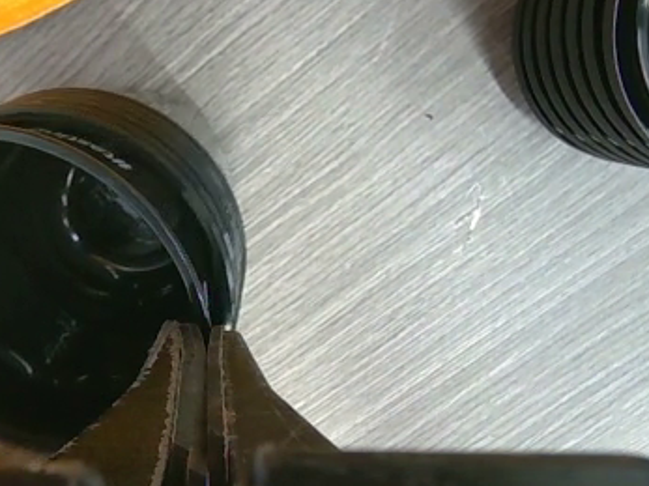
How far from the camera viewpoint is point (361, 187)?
0.958 ft

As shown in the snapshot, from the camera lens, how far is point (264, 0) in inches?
10.48

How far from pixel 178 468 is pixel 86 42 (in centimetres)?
22.6

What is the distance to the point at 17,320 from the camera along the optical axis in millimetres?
201

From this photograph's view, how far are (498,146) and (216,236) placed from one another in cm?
15.7

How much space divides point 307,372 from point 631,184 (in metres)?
0.148

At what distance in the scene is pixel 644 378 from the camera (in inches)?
12.94

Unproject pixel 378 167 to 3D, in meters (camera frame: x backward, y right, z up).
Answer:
(-0.290, 0.020, 0.029)

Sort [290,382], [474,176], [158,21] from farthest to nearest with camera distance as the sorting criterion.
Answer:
[290,382], [474,176], [158,21]

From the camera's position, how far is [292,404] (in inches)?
12.67

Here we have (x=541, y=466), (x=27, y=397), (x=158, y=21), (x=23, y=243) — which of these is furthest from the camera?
(x=158, y=21)

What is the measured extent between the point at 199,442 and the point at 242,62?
209 millimetres

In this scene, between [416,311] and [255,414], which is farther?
[416,311]

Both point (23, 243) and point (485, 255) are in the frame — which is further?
point (485, 255)

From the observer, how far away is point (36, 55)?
0.870ft

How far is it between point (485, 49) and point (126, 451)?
0.767 feet

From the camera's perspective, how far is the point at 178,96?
27.5 cm

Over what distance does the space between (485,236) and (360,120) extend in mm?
69

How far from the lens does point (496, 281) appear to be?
0.309m

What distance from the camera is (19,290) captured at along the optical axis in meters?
0.208

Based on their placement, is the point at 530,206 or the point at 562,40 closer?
the point at 562,40

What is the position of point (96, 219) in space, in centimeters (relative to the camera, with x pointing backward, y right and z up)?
(-23.3, -7.5, 0.8)

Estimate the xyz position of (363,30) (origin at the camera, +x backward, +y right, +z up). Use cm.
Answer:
(-27.3, 1.4, 7.7)
